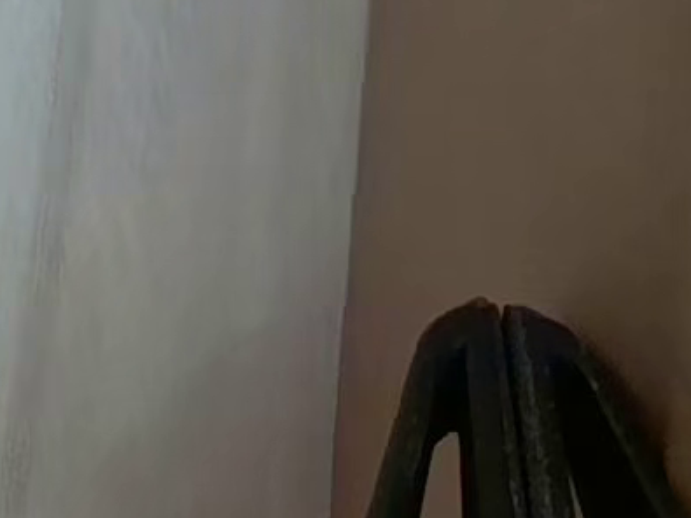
Behind the spot at (217, 6), at a greater camera distance, sits the spot at (296, 438), by 4.2 cm.
The straight-line distance between the spot at (296, 438) and the spot at (95, 195) is 7.2 cm.
Along the camera's viewing axis, the spot at (100, 331) is 22.5 cm out.
The photo places the spot at (95, 195) at a depth of 21.4 cm.
The 3D distance between the spot at (109, 11) and the spot at (301, 224) comes to 5.5 cm.
The camera sees the spot at (301, 224) at a depth of 23.2 cm.
The direct distance between the spot at (100, 331) and the spot at (58, 308) works out to 1.0 cm.
